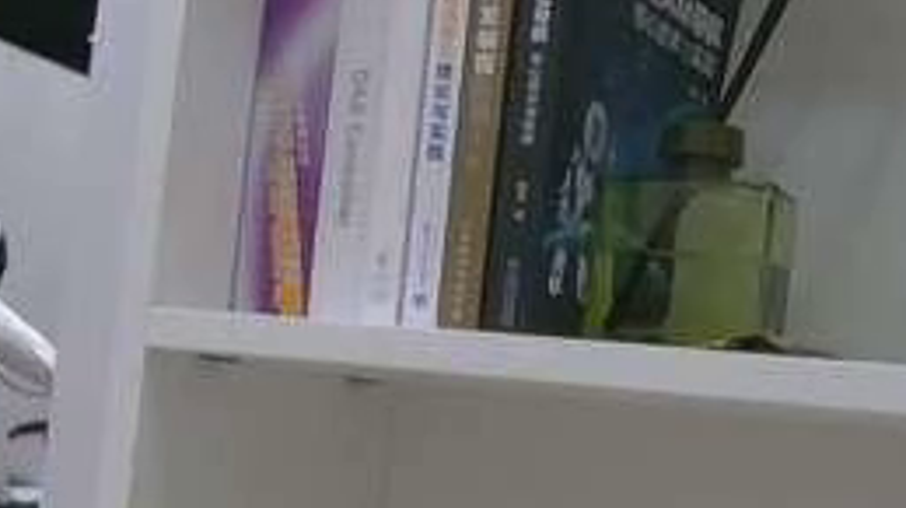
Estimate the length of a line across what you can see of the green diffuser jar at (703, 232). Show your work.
Real span: about 9.6 cm
Edges: (595, 223), (793, 241)
Apparent span = sqrt((793 - 595)^2 + (241 - 223)^2) = 199 px
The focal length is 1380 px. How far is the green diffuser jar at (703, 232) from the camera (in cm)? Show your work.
Depth = focal length * real span / apparent span = 1380 * 9.6 / 199 = 66.6 cm
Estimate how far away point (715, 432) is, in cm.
77.3
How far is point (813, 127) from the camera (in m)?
0.768
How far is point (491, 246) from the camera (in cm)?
61.9
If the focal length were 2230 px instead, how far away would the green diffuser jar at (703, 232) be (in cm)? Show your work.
Depth = focal length * real span / apparent span = 2230 * 9.6 / 199 = 107.6 cm
